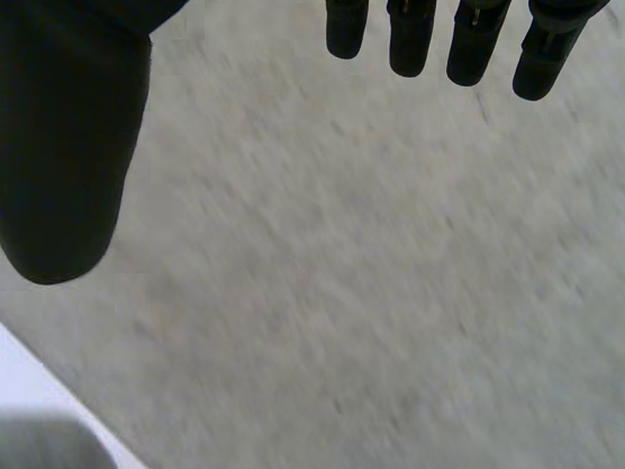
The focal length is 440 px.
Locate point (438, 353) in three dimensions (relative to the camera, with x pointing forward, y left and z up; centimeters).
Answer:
(54.1, -15.6, -14.7)

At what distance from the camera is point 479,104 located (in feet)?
1.80

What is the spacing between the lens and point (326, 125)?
0.54 metres

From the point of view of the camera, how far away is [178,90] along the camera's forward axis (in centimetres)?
53.8

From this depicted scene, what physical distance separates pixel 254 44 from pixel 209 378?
1.339 ft

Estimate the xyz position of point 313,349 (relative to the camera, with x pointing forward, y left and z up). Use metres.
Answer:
(0.538, -0.001, -0.139)

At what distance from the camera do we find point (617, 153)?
550 mm

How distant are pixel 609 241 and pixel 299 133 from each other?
41.6 centimetres

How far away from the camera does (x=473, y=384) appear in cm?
54.1

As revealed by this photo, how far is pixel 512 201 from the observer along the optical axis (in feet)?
1.79

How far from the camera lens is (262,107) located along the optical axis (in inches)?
21.28

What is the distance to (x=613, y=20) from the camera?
554mm

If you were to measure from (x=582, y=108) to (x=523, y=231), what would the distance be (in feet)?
0.58

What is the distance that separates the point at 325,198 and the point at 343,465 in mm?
325

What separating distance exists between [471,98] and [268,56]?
10.15 inches

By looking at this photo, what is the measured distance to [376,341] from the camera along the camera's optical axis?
0.54m

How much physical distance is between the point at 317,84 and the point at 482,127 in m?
0.21

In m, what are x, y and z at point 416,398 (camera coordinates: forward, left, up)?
(0.540, -0.128, -0.202)
